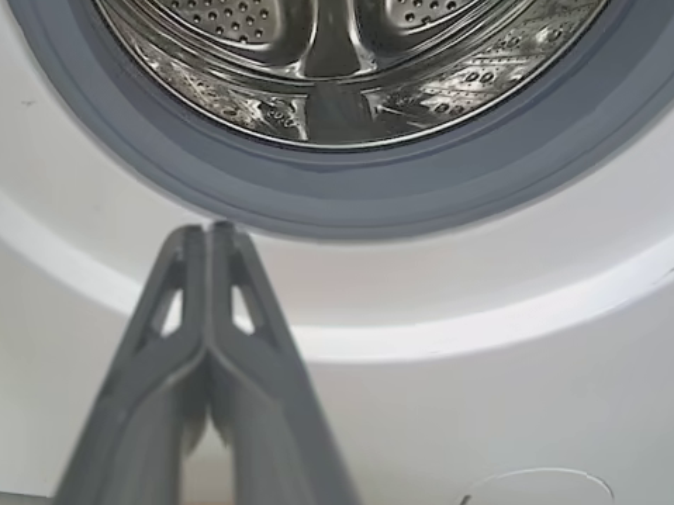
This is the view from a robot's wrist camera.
What's the distance from my viewpoint to pixel (626, 439)?
About 51.5 centimetres

Is pixel (417, 17) nearer than 50 centimetres to the camera or not?
No

What's the distance from my viewpoint to pixel (607, 462)?
About 53.4 centimetres

Range to pixel (673, 504)?
About 57.5 centimetres

I want to know how far pixel (631, 331) is from pixel (673, 504).
About 21.1 centimetres

For this photo, is pixel (16, 56) or pixel (631, 331) closer to the camera?
Pixel (16, 56)

Roughly how far is pixel (626, 439) from pixel (40, 421) in the actual scene?
About 41.1 centimetres

